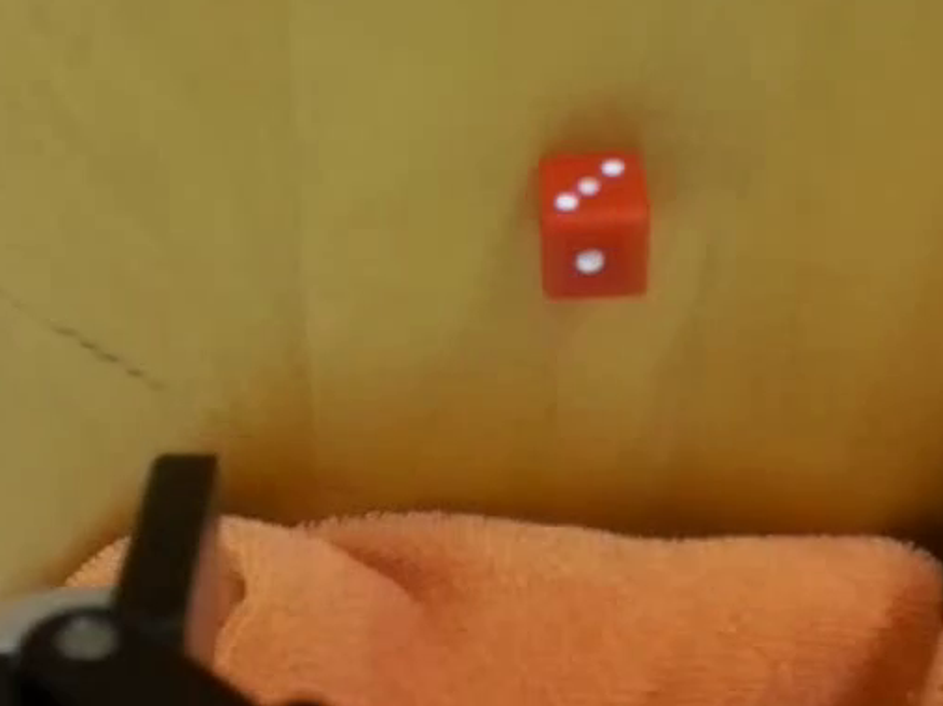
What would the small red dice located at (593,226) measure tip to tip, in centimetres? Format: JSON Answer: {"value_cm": 2}
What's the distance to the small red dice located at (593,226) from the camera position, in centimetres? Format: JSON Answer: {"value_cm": 20}
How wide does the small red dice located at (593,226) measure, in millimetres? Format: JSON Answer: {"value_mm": 16}
